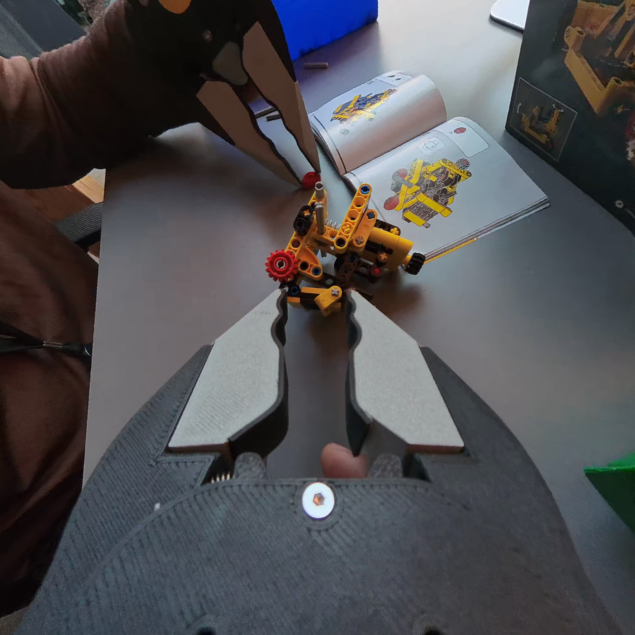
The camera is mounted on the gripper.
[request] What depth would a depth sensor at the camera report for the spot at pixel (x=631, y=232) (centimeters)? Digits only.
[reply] 15.0
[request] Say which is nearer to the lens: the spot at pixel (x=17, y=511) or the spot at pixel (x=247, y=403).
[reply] spot at pixel (x=247, y=403)
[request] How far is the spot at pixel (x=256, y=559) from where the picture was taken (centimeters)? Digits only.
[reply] 4.3
